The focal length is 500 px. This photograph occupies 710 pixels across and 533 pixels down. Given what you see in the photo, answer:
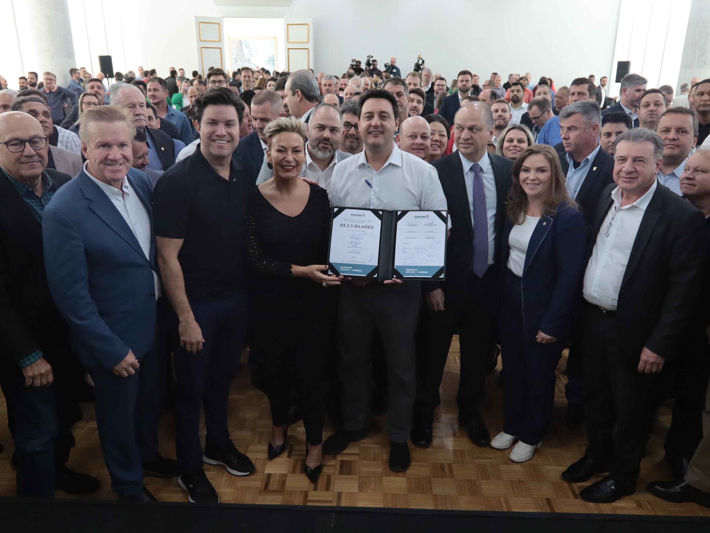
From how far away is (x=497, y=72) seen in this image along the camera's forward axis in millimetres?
18170

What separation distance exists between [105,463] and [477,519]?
186 cm

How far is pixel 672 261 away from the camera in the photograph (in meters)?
2.19

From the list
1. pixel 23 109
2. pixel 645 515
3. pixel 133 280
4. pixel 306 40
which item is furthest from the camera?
pixel 306 40

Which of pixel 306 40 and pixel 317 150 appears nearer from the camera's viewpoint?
pixel 317 150

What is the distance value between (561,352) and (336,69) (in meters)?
17.9

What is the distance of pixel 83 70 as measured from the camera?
39.7 ft

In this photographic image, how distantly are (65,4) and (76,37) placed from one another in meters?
6.83

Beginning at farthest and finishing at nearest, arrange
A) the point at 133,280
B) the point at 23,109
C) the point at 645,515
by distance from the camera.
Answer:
1. the point at 23,109
2. the point at 133,280
3. the point at 645,515

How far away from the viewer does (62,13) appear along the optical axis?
10.7 m

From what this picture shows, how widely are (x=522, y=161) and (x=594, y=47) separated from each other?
18579 millimetres

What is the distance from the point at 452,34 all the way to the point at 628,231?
18.0 m

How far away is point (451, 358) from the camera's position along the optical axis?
3.96 metres

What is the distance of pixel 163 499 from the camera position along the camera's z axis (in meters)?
2.50

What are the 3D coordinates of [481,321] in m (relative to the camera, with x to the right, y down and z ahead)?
(0.71, 0.31, 2.84)

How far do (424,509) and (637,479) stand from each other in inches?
76.1

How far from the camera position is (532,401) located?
2735 mm

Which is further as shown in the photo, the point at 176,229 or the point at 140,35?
the point at 140,35

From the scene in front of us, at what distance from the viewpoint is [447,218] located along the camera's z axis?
236cm

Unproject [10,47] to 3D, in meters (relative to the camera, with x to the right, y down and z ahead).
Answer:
(-8.51, -5.42, 12.32)

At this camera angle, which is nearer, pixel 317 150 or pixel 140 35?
pixel 317 150

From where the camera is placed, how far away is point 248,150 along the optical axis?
338 centimetres

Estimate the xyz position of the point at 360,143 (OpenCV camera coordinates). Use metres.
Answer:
(0.04, -0.84, 3.44)
